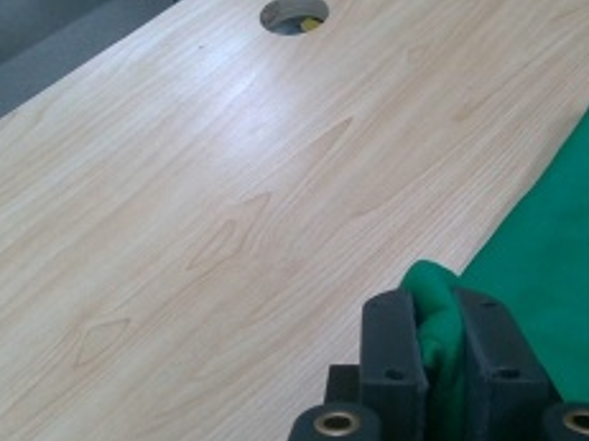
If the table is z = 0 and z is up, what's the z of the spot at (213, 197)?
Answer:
approximately 0.0 centimeters
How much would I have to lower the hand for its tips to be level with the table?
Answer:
approximately 12.6 centimeters
